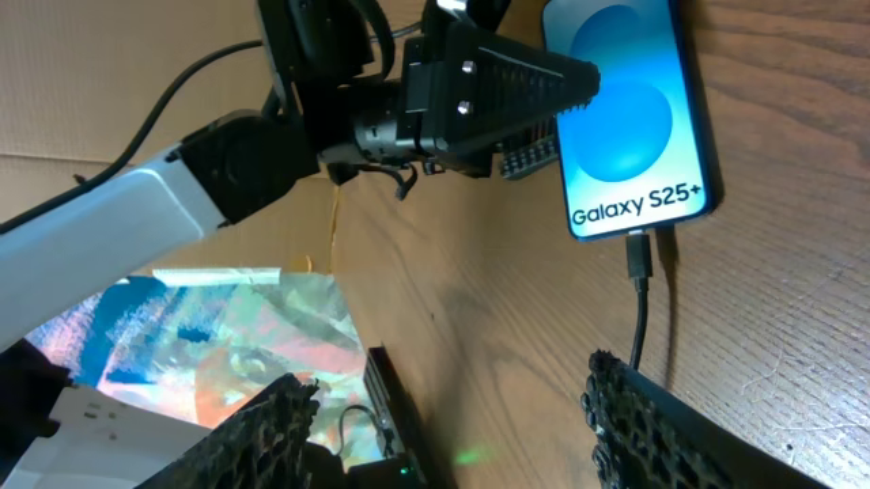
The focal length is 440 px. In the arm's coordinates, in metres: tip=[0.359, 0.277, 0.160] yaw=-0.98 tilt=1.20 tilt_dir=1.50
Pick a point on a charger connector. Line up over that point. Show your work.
Charger connector: at (639, 258)
Spot straight below the gripper: (829, 370)
Gap right in the image ≈ -0.071 m
Gap up in the image ≈ 0.052 m
Image right, in the arm's axes = (cos(yaw), sin(yaw)) = (cos(-0.98), sin(-0.98)) = (0.557, -0.830)
Image up, in the arm's axes = (-sin(yaw), cos(yaw)) = (0.830, 0.557)
Move = gap right × image right + gap up × image up = -0.071 × (0.557, -0.830) + 0.052 × (0.830, 0.557) = (0.004, 0.088) m
Goal = tip + move = (0.359, 0.277) + (0.004, 0.088) = (0.363, 0.365) m
Distance to move = √(0.004² + 0.088²) = 0.088 m
Lined up before the move (within 0.02 m)? 0.088 ≥ 0.02, so no
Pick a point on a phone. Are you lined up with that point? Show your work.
Phone: at (628, 122)
Spot straight below the gripper: (829, 370)
Gap right in the image ≈ -0.066 m
Gap up in the image ≈ 0.125 m
Image right, in the arm's axes = (cos(yaw), sin(yaw)) = (cos(-0.98), sin(-0.98)) = (0.557, -0.830)
Image up, in the arm's axes = (-sin(yaw), cos(yaw)) = (0.830, 0.557)
Move = gap right × image right + gap up × image up = -0.066 × (0.557, -0.830) + 0.125 × (0.830, 0.557) = (0.067, 0.124) m
Goal = tip + move = (0.359, 0.277) + (0.067, 0.124) = (0.426, 0.401) m
Distance to move = √(0.067² + 0.124²) = 0.141 m
Lined up (within 0.02 m)? 0.141 ≥ 0.02, so no
